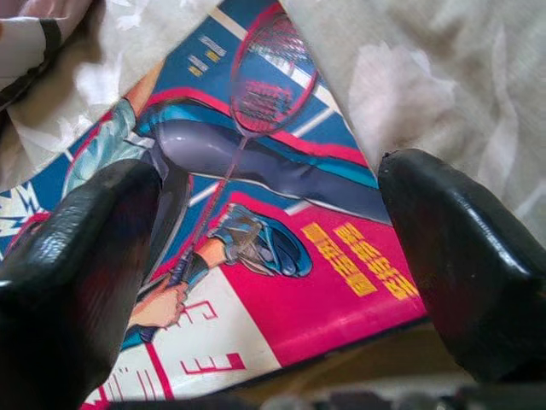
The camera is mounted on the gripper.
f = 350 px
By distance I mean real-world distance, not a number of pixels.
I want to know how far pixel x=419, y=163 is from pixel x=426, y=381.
Approx. 6.1 centimetres.
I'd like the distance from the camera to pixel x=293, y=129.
Approx. 12.8 centimetres.
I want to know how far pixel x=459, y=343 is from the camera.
Approx. 7.0 centimetres.
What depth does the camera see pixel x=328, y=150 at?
Approx. 11.9 centimetres.
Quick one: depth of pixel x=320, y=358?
Approx. 10.3 centimetres.
